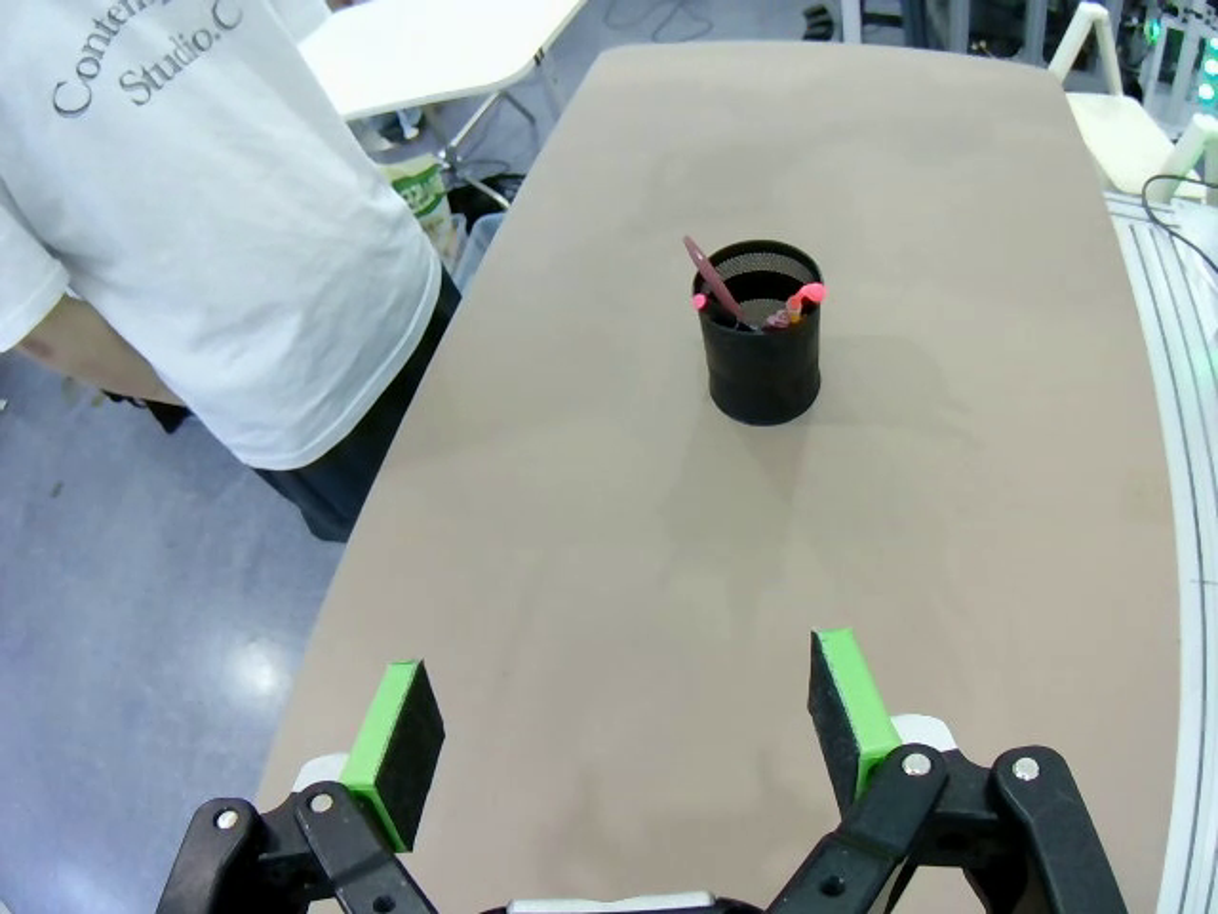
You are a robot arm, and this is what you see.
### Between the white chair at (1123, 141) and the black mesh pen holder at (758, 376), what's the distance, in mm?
969 millimeters

